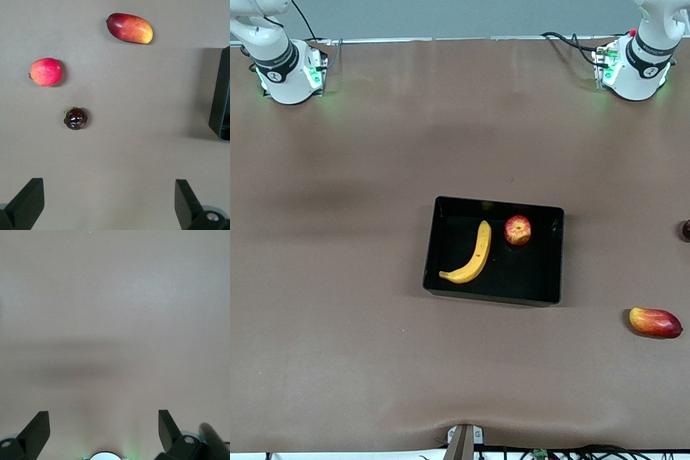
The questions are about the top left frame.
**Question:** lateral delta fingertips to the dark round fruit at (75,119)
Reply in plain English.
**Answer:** It comes to 0.117 m to the left.

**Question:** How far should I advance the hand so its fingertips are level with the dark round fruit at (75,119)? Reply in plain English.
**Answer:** 0.428 m from the fingertips.

